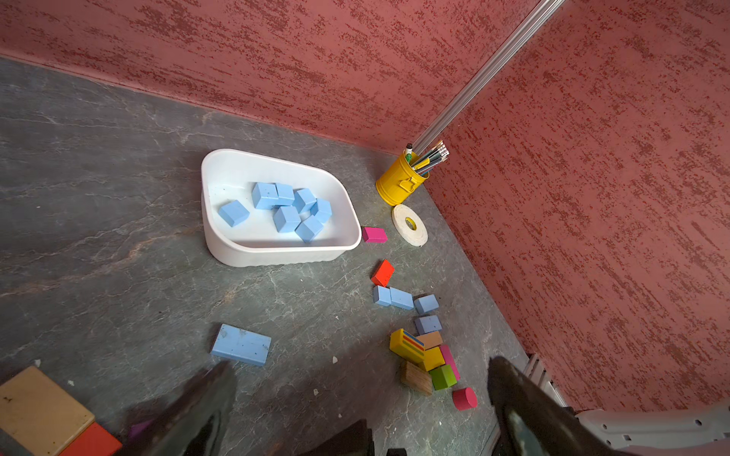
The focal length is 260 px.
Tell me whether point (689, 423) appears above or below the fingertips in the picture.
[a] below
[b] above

a

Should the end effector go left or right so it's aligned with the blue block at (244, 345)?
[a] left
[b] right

a

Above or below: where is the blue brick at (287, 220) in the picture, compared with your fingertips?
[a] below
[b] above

b

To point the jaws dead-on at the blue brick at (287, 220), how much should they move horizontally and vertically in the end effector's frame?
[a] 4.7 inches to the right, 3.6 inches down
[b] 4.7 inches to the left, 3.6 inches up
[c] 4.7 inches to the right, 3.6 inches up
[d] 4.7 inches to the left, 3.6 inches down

d

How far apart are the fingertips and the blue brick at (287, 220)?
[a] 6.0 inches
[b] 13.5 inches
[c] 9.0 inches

b

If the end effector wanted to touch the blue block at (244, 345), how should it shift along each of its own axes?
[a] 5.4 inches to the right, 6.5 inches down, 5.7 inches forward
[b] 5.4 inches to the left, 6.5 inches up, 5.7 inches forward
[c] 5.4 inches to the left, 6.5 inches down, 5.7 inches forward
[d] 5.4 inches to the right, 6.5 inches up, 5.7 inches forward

c

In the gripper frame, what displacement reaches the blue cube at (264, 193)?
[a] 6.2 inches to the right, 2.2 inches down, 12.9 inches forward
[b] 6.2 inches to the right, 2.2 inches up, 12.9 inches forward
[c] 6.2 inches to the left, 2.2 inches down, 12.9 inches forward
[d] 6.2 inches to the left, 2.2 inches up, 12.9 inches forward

c

